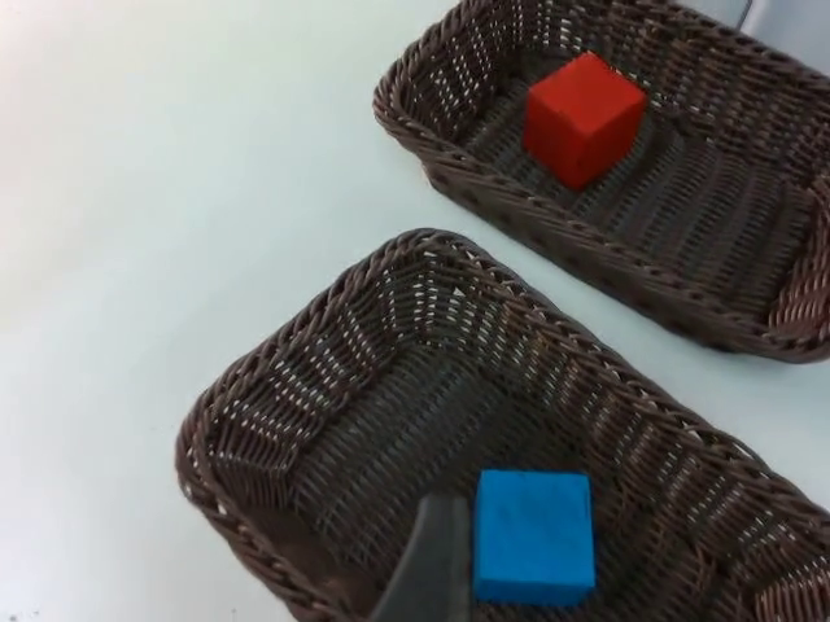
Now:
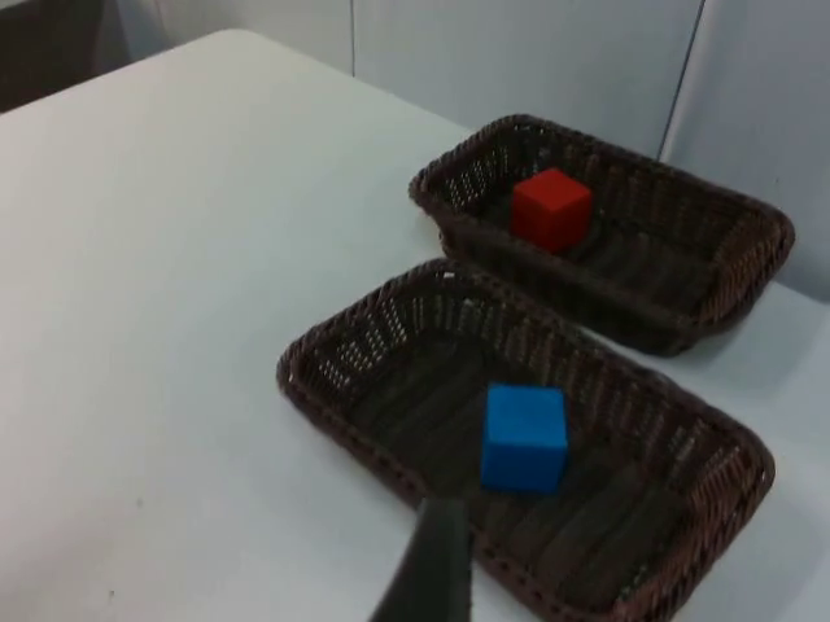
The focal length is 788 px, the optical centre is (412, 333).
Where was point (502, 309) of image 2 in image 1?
[507, 311]
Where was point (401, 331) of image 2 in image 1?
[363, 342]
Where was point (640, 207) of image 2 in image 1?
[712, 103]
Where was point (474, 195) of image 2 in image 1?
[473, 86]
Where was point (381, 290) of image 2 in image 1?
[331, 295]
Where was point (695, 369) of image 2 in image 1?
[775, 369]
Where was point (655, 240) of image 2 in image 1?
[731, 153]
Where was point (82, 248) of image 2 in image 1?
out of view
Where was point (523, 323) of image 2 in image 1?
[536, 337]
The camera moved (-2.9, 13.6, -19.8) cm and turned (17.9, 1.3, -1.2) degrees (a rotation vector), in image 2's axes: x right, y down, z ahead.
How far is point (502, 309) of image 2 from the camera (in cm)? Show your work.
Match in image 1: (507, 311)
Lens distortion: small
With the camera's turn undone = (507, 311) rotated by (-17.9, -1.3, 1.2) degrees = (490, 565)
Disparity in y = 565 - 309 = 256 px
Pixels from centre = 565 - 333 = 232 px
Depth = (focal length · move down - pixels from centre · move ahead) / disparity = (788 · 13.6 - 232 · (-19.8)) / 256 = (10716.8 - (-4593.6)) / 256 = 15310.4 / 256 = 59.8 cm
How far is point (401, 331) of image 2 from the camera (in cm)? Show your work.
Match in image 1: (363, 342)
Lens distortion: small
With the camera's turn undone = (363, 342) rotated by (-17.9, -1.3, 1.2) degrees = (339, 596)
Disparity in y = 596 - 331 = 265 px
Pixels from centre = 596 - 333 = 263 px
Depth = (focal length · move down - pixels from centre · move ahead) / disparity = (788 · 13.6 - 263 · (-19.8)) / 265 = (10716.8 - (-5207.4)) / 265 = 15924.2 / 265 = 60.1 cm
